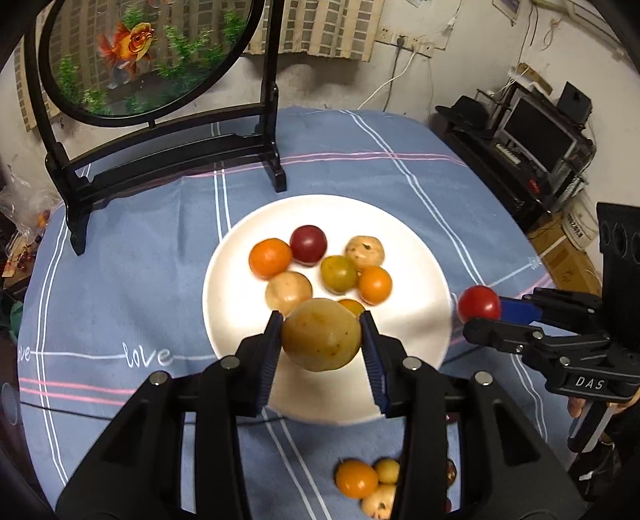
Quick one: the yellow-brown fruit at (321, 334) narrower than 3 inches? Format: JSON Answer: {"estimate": true}
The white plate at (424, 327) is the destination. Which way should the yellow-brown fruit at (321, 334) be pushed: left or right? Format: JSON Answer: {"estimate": "right"}
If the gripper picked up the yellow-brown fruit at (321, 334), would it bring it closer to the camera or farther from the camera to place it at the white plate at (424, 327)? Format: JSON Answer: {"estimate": "farther"}
